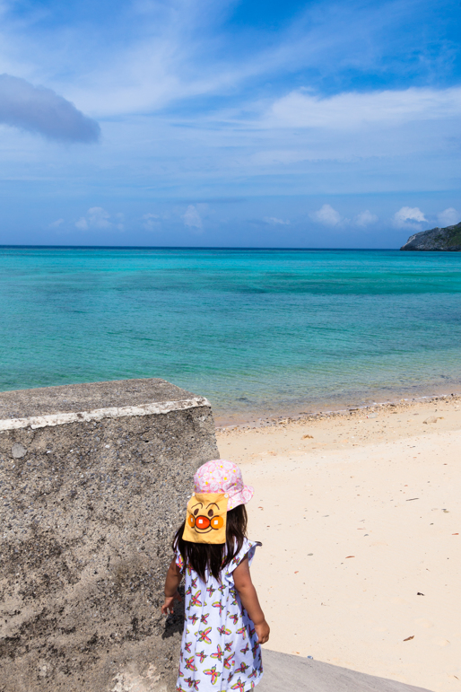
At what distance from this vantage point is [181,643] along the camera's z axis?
2438mm

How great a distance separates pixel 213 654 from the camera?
232 cm

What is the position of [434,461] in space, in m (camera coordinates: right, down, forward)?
(3.13, 1.78, 8.11)

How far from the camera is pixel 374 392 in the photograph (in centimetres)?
1424

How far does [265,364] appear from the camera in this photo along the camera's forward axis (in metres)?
17.6

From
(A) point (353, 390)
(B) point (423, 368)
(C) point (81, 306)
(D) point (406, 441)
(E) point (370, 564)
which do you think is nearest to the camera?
(E) point (370, 564)

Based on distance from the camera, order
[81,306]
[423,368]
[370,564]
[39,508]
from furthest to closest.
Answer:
[81,306]
[423,368]
[370,564]
[39,508]

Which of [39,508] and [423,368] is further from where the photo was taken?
[423,368]

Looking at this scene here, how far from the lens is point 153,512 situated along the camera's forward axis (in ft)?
7.71

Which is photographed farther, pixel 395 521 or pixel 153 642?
pixel 395 521

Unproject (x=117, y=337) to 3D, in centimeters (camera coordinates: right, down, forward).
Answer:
(-482, -37, 2334)

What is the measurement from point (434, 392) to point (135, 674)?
1316 centimetres

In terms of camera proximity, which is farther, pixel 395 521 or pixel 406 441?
pixel 406 441

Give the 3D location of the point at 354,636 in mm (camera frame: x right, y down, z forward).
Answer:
(958, 2242, 4077)

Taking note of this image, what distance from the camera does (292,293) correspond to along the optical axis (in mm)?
45634

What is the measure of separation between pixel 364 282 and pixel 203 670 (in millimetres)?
61190

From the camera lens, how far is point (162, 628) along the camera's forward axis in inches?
95.7

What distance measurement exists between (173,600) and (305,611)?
101 inches

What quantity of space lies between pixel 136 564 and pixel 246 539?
48cm

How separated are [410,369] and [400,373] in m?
0.81

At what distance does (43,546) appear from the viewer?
2145 millimetres

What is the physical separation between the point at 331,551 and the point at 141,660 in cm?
348

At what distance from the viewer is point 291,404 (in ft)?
43.8
